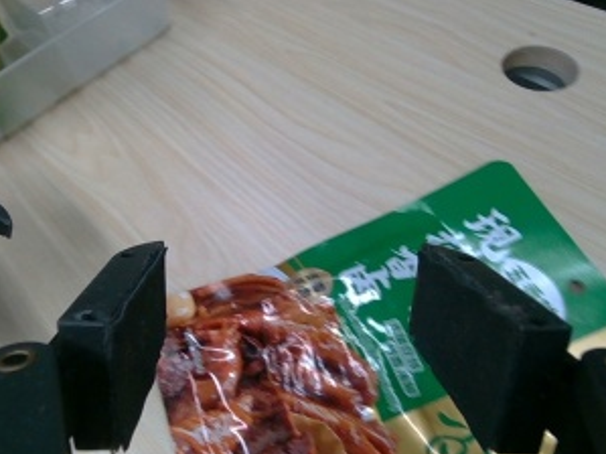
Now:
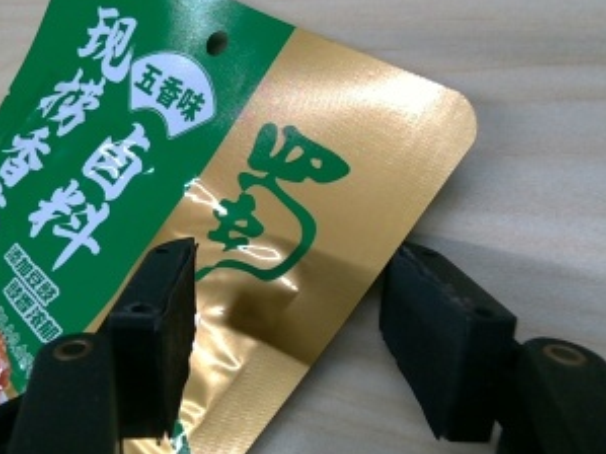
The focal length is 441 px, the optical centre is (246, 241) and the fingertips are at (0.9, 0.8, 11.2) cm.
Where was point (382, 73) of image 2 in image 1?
out of view
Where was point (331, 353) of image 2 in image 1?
out of view
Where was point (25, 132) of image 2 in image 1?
[411, 248]
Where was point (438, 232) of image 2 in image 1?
out of view
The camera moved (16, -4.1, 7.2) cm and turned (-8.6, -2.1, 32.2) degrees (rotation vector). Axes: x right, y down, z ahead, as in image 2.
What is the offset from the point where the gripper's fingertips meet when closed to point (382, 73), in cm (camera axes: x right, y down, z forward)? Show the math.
Match in image 1: out of view, so can't triangulate
Depth by eye ~ 11.4 cm
Right of the camera = (x - centre x) * depth / focal length = (382 - 246) * 11.4 / 441 = 3.5 cm
Down from the camera = (y - centre y) * depth / focal length = (73 - 241) * 11.4 / 441 = -4.3 cm
From the fingertips = (right, down, depth) - fingertips = (3.5, -4.3, 11.4) - (0.9, 0.8, 11.2) = (2.6, -5.1, 0.2) cm
If I closed now, would that point be between the fingertips? no
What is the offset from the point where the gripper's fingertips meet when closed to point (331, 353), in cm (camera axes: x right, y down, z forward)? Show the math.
Match in image 1: out of view, so can't triangulate
Depth by eye ~ 11.1 cm
Right of the camera = (x - centre x) * depth / focal length = (331 - 246) * 11.1 / 441 = 2.1 cm
Down from the camera = (y - centre y) * depth / focal length = (353 - 241) * 11.1 / 441 = 2.8 cm
From the fingertips = (right, down, depth) - fingertips = (2.1, 2.8, 11.1) - (0.9, 0.8, 11.2) = (1.2, 2.0, -0.1) cm
If I closed now, would that point be between the fingertips? no
